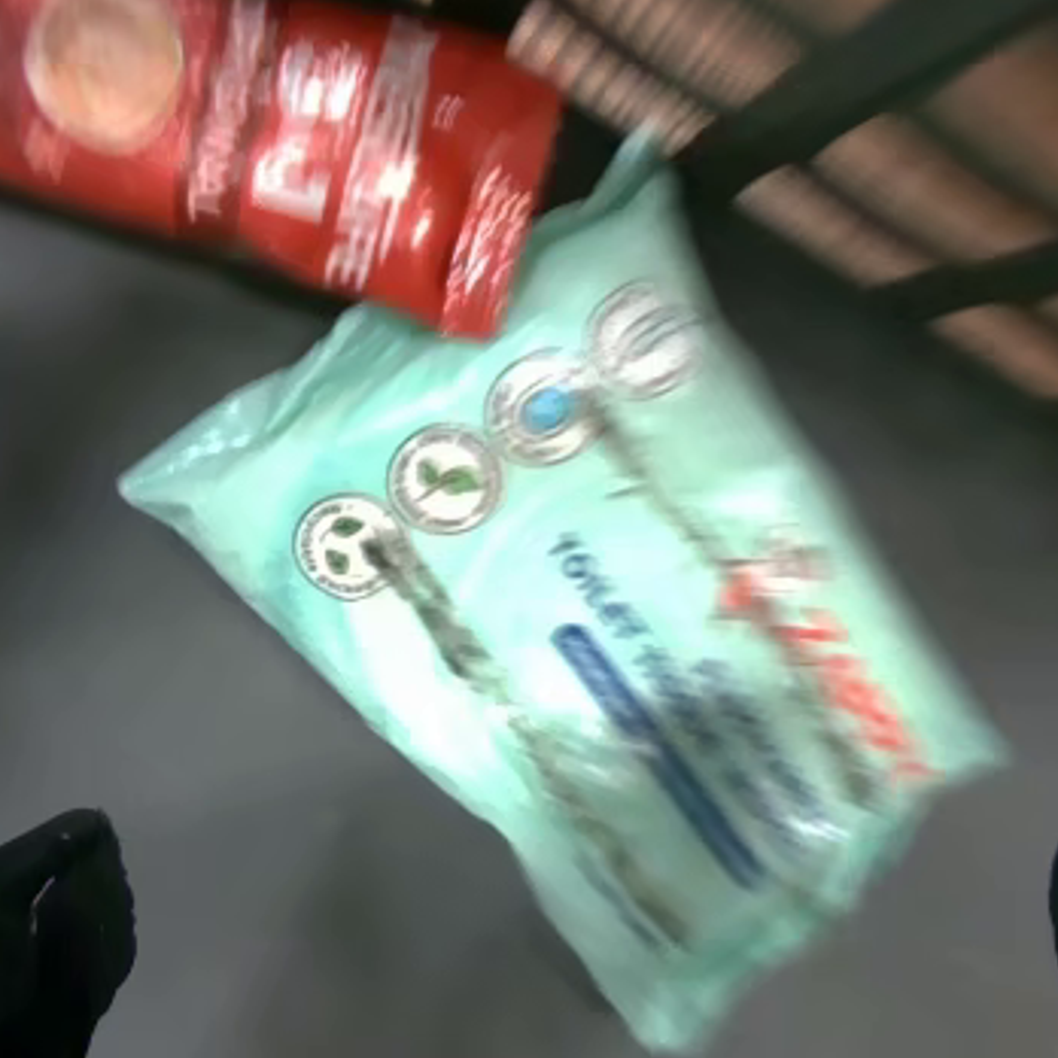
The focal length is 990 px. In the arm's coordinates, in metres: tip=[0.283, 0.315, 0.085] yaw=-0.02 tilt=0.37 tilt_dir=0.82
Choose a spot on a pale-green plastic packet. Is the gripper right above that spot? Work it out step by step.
Pale-green plastic packet: at (527, 524)
Going straight down, the gripper lands at: (524, 709)
Error right in the picture ≈ 0.000 m
Error up in the picture ≈ 0.026 m
Picture right, in the arm's axes = (cos(yaw), sin(yaw)) = (cos(-0.02), sin(-0.02)) = (1.000, -0.020)
Picture up, in the arm's axes = (-sin(yaw), cos(yaw)) = (0.020, 1.000)
Move = error right × picture right + error up × picture up = 0.000 × (1.000, -0.020) + 0.026 × (0.020, 1.000) = (0.001, 0.026) m
New position = tip + move = (0.283, 0.315) + (0.001, 0.026) = (0.284, 0.341) m
Length of the move = √(0.001² + 0.026²) = 0.026 m
Lined up (within 0.02 m)? 0.026 ≥ 0.02, so no
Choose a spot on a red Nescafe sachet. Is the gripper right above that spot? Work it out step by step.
Red Nescafe sachet: at (311, 132)
Going straight down, the gripper lands at: (524, 709)
Error right in the picture ≈ -0.024 m
Error up in the picture ≈ 0.073 m
Picture right, in the arm's axes = (cos(yaw), sin(yaw)) = (cos(-0.02), sin(-0.02)) = (1.000, -0.020)
Picture up, in the arm's axes = (-sin(yaw), cos(yaw)) = (0.020, 1.000)
Move = error right × picture right + error up × picture up = -0.024 × (1.000, -0.020) + 0.073 × (0.020, 1.000) = (-0.023, 0.073) m
New position = tip + move = (0.283, 0.315) + (-0.023, 0.073) = (0.260, 0.388) m
Length of the move = √((-0.023)² + 0.073²) = 0.077 m
Lined up (within 0.02 m)? 0.077 ≥ 0.02, so no
